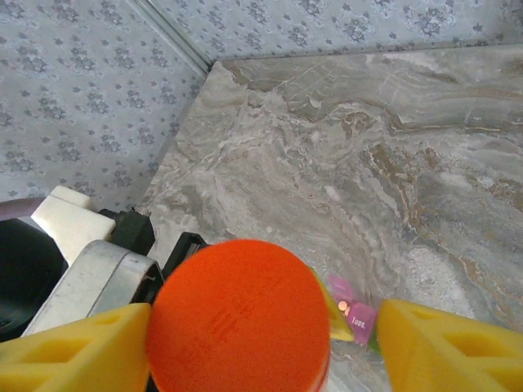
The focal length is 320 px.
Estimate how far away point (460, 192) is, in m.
0.379
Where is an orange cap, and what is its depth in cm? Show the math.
Location: (239, 322)
Endpoints: (151, 316), (328, 316)
Size in the image = 328 - 151 = 177 px
True size ≈ 4.7 cm
Depth = focal length × true size / size in the image = 320 × 4.7 / 177 = 8.5 cm
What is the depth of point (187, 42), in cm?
77.1
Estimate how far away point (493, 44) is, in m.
0.441
